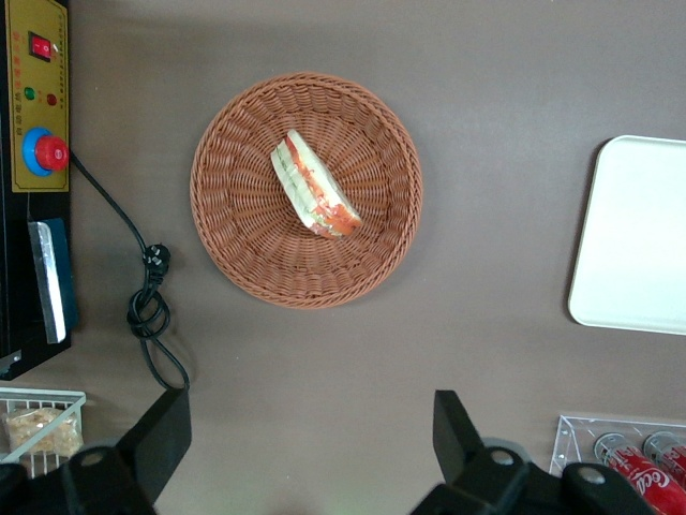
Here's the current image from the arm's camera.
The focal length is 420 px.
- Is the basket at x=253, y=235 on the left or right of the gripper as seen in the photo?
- Left.
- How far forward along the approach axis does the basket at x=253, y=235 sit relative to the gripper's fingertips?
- About 42.0 cm.
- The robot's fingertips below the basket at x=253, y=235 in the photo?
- Yes.
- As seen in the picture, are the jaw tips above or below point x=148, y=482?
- Above.
